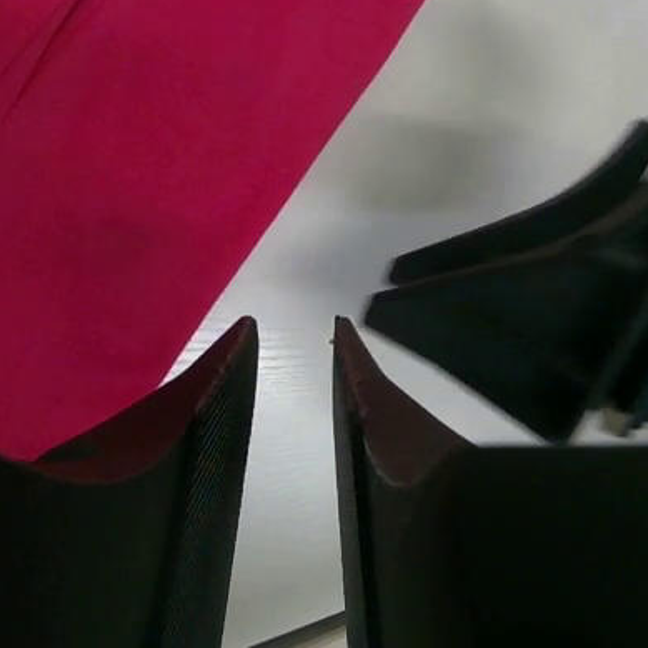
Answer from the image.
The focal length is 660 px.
Query: Could you work out how far sideways the hand needs to shift to line up with the red cloth @ [72, 64]?
A) 79 mm left
B) 79 mm right
Result: A) 79 mm left
Query: Camera-to-red cloth @ [72, 64] range?
A) 224 mm
B) 362 mm
Result: A) 224 mm
